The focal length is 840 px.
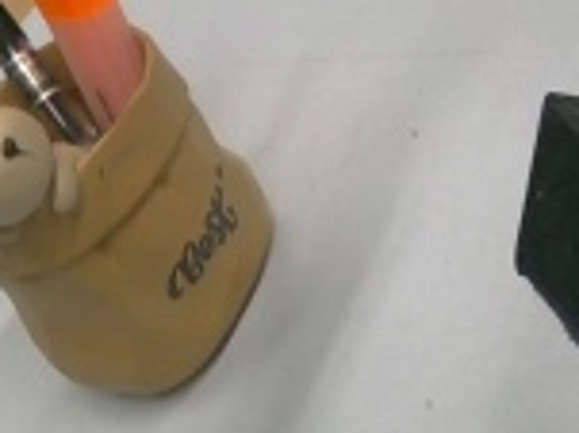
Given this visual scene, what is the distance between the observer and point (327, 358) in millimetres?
228

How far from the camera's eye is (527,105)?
0.840 feet

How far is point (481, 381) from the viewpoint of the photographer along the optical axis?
206 millimetres

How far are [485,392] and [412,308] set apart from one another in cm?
3.2

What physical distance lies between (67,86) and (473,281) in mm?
131

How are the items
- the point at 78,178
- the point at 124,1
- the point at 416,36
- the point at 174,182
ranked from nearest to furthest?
the point at 78,178, the point at 174,182, the point at 416,36, the point at 124,1

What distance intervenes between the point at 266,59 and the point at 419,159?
0.095 meters

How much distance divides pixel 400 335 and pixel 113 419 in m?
0.089

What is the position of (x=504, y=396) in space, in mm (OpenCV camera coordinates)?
(49, 42, 201)

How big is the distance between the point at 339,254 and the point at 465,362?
54mm

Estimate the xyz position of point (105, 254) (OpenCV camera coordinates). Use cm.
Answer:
(-4.6, 1.0, 20.5)

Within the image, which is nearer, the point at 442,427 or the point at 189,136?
the point at 442,427

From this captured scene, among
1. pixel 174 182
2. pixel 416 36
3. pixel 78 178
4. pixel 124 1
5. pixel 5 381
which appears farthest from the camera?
pixel 124 1

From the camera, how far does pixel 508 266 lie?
0.223 m

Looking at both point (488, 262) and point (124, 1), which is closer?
point (488, 262)

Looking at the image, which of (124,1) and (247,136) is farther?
(124,1)

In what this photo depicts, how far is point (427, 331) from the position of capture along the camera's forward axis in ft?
0.723

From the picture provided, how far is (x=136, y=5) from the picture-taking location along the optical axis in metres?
0.409

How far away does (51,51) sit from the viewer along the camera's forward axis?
0.243m

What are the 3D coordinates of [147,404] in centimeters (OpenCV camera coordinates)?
(-4.2, 5.5, 24.3)

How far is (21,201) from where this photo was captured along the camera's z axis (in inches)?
7.10

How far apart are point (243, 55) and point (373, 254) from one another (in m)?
0.129

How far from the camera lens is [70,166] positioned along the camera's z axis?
0.192m
